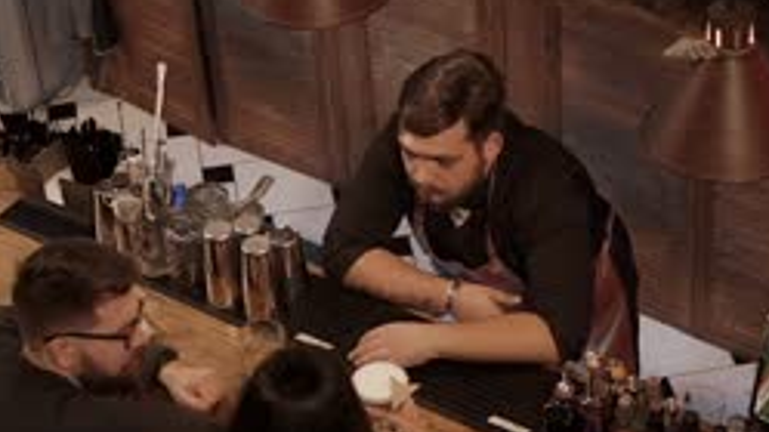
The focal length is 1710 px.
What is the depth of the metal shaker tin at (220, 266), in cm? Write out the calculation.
Endpoints: (218, 220), (222, 311)
Physical size ≈ 19.6 cm
Apparent size = √((222 − 218)² + (311 − 220)²) = 91 px
Depth = focal length × physical size / apparent size = 1710 × 19.6 / 91 = 368.3 cm
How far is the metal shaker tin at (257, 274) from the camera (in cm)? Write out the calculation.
Endpoints: (255, 234), (262, 324)
Physical size ≈ 19.0 cm
Apparent size = √((262 − 255)² + (324 − 234)²) = 90 px
Depth = focal length × physical size / apparent size = 1710 × 19.0 / 90 = 361.0 cm
